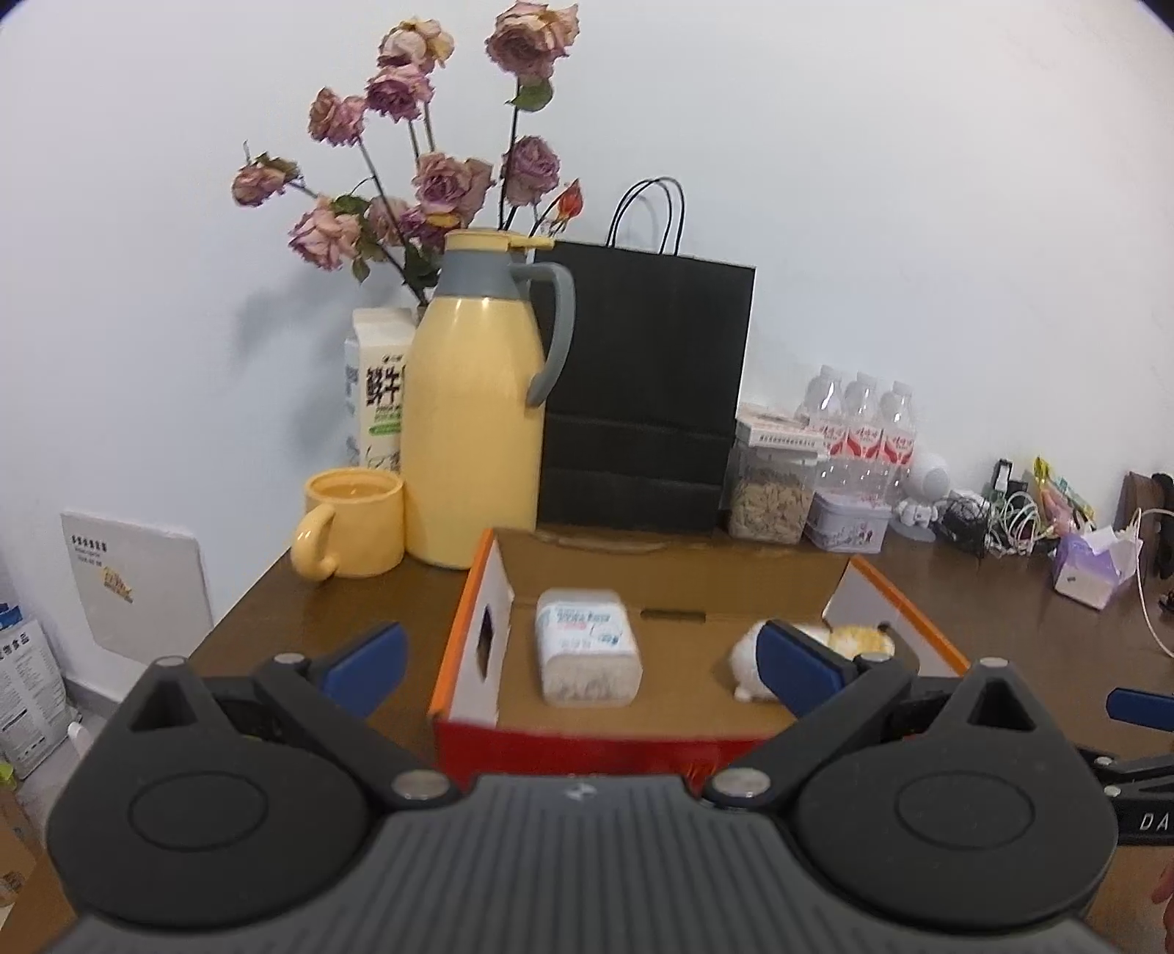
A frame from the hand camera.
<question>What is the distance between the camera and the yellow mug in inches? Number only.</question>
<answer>17.8</answer>
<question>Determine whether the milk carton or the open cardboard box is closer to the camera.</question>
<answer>open cardboard box</answer>
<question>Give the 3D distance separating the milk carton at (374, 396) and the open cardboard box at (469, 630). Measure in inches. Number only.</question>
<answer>13.0</answer>
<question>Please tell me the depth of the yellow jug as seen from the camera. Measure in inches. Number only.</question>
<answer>18.7</answer>
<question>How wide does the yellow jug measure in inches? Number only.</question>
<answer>5.2</answer>
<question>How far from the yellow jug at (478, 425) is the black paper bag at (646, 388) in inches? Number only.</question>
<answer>8.9</answer>
